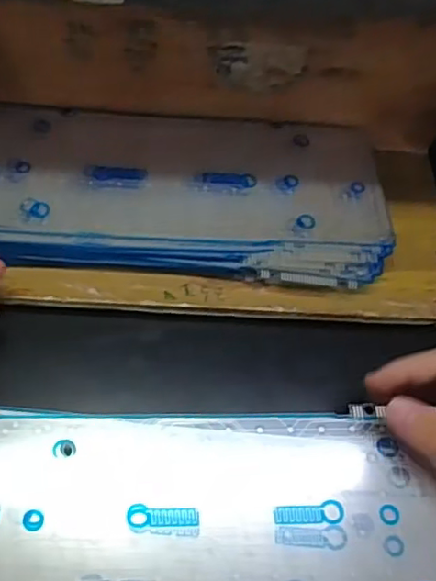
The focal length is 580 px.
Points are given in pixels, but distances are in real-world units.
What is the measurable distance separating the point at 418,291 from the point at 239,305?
123mm

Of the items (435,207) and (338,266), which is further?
(435,207)

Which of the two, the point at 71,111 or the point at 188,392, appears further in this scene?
the point at 71,111

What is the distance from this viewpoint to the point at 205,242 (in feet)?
1.228

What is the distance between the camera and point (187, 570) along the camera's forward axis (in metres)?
0.262

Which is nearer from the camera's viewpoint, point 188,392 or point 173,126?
point 188,392

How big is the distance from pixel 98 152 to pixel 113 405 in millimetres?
173

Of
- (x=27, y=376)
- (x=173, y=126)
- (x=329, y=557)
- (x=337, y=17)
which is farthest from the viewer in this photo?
(x=173, y=126)

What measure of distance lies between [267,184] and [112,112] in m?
0.123

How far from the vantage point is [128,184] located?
1.280 feet

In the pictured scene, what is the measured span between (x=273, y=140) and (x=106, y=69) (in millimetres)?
125

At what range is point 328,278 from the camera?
38.4 cm

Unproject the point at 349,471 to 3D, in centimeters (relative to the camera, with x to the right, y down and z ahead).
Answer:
(6.8, 9.5, 30.2)

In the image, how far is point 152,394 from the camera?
1.149 ft

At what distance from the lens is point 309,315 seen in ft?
1.262

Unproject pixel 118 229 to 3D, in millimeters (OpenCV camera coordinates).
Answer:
(-63, -37, 368)

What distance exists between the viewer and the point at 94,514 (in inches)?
10.54

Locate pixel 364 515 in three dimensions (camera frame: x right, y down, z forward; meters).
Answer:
(0.074, 0.115, 0.292)

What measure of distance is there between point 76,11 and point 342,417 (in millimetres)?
285

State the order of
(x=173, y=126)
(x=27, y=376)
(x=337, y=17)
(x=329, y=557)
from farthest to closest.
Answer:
(x=173, y=126) → (x=337, y=17) → (x=27, y=376) → (x=329, y=557)

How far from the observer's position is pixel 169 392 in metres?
0.353

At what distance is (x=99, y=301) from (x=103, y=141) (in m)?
0.117

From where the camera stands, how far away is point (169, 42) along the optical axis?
389 mm
